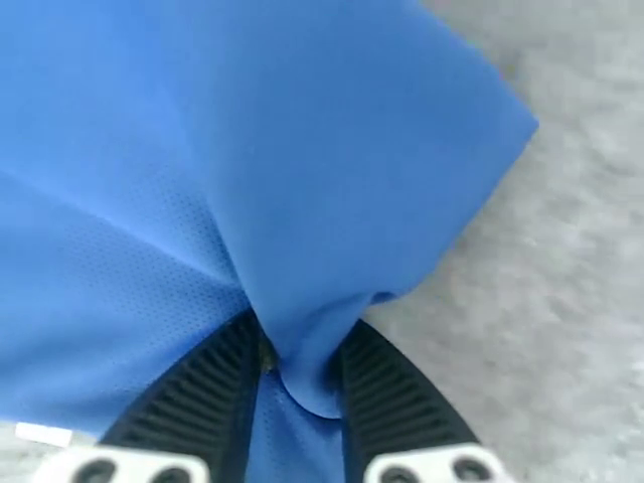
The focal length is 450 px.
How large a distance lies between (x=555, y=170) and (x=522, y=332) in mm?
44

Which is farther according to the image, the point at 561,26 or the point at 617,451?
the point at 617,451

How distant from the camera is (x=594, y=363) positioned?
12.5 centimetres

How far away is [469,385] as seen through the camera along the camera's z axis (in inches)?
5.07

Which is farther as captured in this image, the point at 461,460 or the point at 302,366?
the point at 302,366

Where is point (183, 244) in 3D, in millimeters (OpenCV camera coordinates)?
(-40, 1, 124)

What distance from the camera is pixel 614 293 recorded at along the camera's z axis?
11.7 centimetres

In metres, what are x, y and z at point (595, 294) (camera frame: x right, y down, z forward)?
(0.068, 0.014, 0.118)

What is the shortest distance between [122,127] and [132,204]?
0.020 m

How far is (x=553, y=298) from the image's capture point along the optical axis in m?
0.119

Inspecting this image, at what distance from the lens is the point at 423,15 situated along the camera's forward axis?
0.098m

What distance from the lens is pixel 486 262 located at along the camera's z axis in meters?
0.116

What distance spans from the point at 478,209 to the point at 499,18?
4.2cm

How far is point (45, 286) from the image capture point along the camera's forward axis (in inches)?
5.13

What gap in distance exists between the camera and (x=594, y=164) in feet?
0.351
